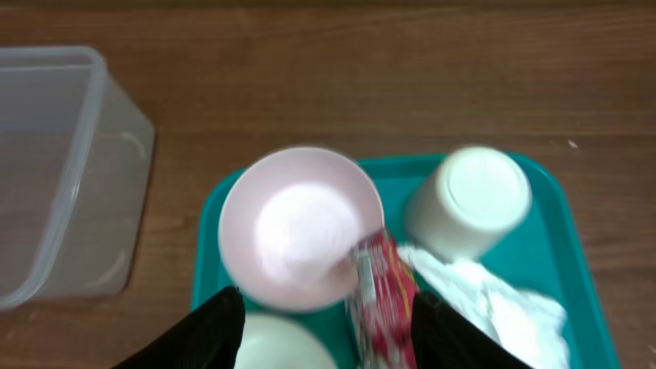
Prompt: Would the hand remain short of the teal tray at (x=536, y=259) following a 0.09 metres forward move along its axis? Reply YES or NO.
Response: YES

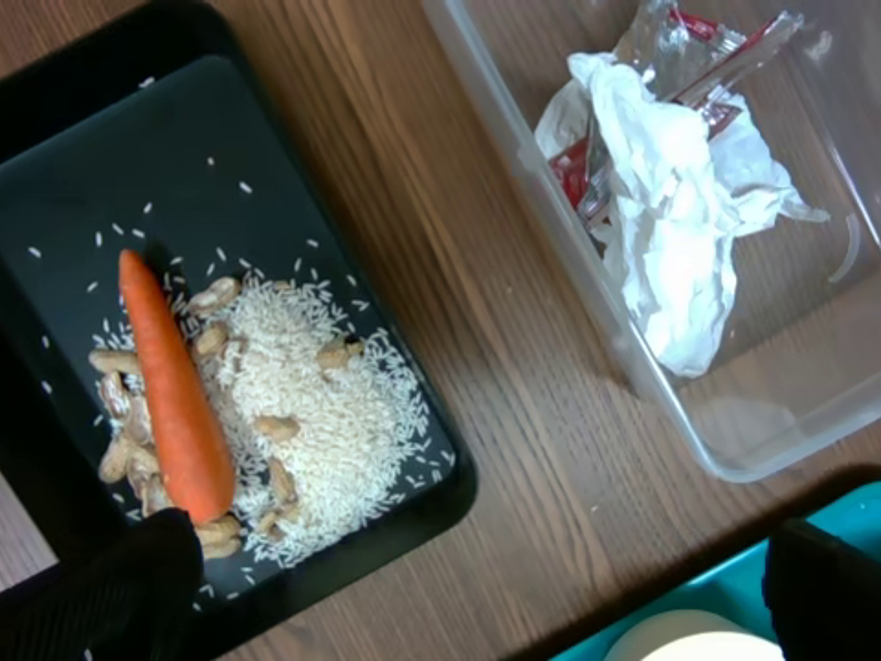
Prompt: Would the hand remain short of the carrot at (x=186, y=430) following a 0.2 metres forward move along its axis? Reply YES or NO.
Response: NO

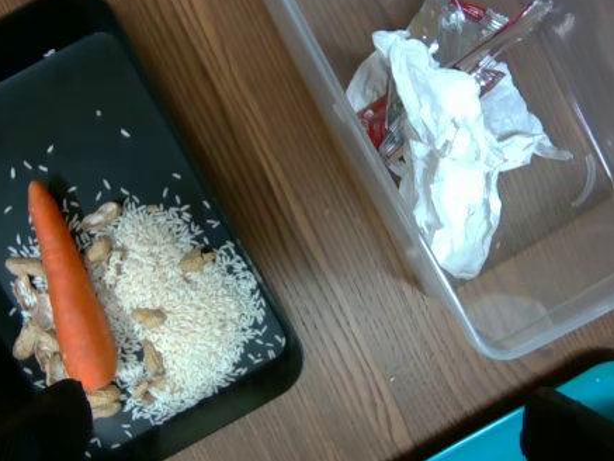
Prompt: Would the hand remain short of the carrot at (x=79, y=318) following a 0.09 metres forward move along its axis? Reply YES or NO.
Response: YES

